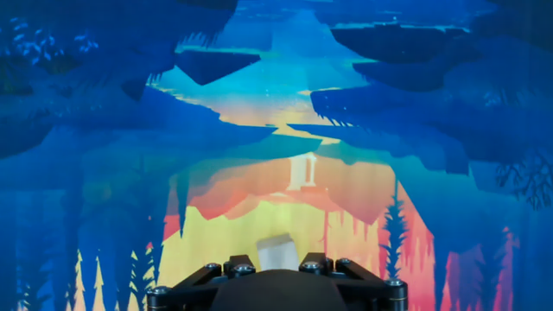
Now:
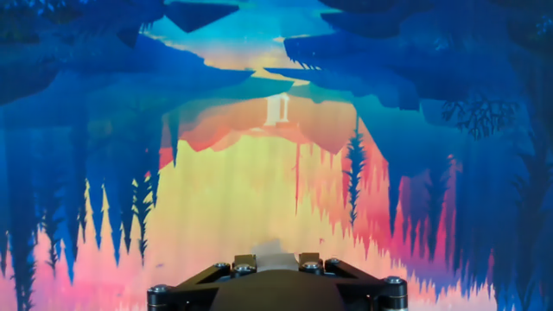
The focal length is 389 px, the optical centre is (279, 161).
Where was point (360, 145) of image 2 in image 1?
[400, 214]
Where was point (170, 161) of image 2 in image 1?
[176, 231]
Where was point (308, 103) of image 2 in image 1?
[338, 164]
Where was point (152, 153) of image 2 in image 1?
[156, 221]
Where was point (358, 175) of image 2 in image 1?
[397, 250]
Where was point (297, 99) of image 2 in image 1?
[326, 160]
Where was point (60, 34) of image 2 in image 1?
[56, 86]
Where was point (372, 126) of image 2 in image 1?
[414, 192]
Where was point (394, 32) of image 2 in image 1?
[438, 85]
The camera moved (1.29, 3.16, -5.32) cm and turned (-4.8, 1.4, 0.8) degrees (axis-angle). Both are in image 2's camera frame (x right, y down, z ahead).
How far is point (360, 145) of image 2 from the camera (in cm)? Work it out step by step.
Same point in image 1: (400, 214)
Lens distortion: small
Without the rotation = (400, 214) rotated by (4.8, -1.4, -0.8) degrees = (389, 179)
Shift in y = 179 - 145 = 34 px
Pixels from centre = 179 - 161 = 18 px
Depth = (focal length * move down - pixels from centre * move ahead) / shift = (389 * 3.16 - 18 * (-5.32)) / 34 = (1229.24 - (-95.76)) / 34 = 1325 / 34 = 39.0 cm
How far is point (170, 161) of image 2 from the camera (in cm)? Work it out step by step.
Same point in image 1: (176, 231)
Lens distortion: small
Without the rotation = (176, 231) rotated by (4.8, -1.4, -0.8) degrees = (168, 200)
Shift in y = 200 - 161 = 39 px
Pixels from centre = 200 - 161 = 39 px
Depth = (focal length * move down - pixels from centre * move ahead) / shift = (389 * 3.16 - 39 * (-5.32)) / 39 = (1229.24 - (-207.48)) / 39 = 1436.72 / 39 = 36.8 cm
